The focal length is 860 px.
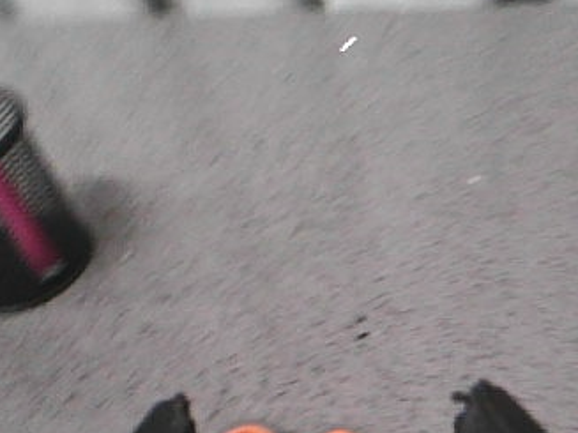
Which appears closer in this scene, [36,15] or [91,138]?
[91,138]

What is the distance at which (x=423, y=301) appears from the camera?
1.358 feet

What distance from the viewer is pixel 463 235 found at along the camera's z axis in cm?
44.1

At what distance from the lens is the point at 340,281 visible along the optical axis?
1.436 ft

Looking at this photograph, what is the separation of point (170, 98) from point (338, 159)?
157 millimetres

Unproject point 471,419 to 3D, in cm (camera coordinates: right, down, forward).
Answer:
(2.2, 2.4, 10.2)

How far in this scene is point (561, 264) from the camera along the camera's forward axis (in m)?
0.410

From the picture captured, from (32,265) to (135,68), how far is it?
0.749ft

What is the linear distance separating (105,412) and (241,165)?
0.182 meters

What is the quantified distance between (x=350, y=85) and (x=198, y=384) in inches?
9.60

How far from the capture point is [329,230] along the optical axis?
468 millimetres

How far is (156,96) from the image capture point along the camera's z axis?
0.619 metres

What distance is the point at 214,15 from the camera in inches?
27.25

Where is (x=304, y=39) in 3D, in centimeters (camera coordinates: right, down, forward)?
(1.2, -12.8, 62.8)

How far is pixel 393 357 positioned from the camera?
0.393 metres

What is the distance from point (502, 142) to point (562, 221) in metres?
0.075

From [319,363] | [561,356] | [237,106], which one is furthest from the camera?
[237,106]

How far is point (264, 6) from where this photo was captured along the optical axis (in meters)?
0.678

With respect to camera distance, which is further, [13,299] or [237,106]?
[237,106]

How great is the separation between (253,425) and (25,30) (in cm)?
49.8

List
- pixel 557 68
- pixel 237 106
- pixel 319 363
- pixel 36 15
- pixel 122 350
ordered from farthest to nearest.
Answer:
pixel 36 15 → pixel 237 106 → pixel 557 68 → pixel 122 350 → pixel 319 363

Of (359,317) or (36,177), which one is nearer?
(359,317)

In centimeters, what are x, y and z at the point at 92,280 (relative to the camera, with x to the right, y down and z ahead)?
(-10.8, 3.5, 48.6)
